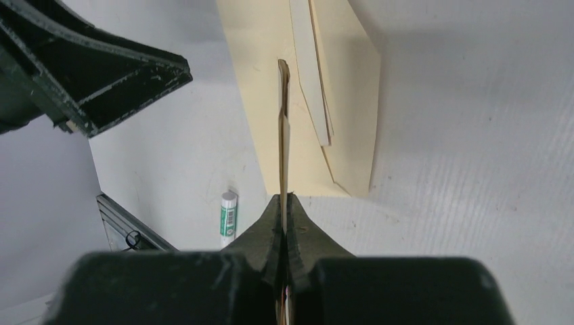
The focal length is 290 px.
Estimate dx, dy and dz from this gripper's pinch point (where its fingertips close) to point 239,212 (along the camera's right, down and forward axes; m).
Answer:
(-0.063, 0.045, 0.238)

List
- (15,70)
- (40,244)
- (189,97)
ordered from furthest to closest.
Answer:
1. (40,244)
2. (189,97)
3. (15,70)

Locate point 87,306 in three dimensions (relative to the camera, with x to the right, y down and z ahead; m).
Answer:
(-0.020, 0.014, 0.029)

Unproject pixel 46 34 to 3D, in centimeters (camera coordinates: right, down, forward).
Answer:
(-15.2, -8.3, 18.3)

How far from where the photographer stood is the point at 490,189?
7.86 inches

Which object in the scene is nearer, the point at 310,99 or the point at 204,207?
the point at 310,99

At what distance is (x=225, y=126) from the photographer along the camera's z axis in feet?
1.16

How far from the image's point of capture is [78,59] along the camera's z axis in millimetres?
197

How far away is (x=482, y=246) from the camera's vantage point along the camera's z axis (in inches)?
8.42

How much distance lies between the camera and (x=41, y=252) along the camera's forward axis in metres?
0.72

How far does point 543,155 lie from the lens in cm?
17.7

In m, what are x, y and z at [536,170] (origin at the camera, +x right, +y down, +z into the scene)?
(0.156, 0.003, 0.181)

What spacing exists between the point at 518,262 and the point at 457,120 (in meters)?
0.11

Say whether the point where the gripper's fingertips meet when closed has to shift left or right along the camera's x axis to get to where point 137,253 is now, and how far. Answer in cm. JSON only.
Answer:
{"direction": "left", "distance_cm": 1.6}

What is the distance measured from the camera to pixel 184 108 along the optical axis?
0.40 m

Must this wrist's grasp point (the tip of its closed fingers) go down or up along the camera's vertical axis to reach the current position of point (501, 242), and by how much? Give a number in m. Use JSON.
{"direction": "down", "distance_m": 0.037}

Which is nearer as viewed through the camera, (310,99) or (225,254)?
(225,254)

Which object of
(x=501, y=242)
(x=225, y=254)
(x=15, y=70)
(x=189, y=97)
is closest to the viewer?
(x=225, y=254)

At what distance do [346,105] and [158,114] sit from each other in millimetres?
314

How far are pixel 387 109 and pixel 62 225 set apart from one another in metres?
0.85

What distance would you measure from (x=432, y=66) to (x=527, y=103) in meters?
0.06

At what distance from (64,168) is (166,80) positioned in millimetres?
652

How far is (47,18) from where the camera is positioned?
183 mm

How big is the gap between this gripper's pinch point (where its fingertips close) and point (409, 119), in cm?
12.8

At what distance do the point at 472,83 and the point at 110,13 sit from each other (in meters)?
0.50

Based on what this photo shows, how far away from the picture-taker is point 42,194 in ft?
2.23

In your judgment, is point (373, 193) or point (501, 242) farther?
point (373, 193)
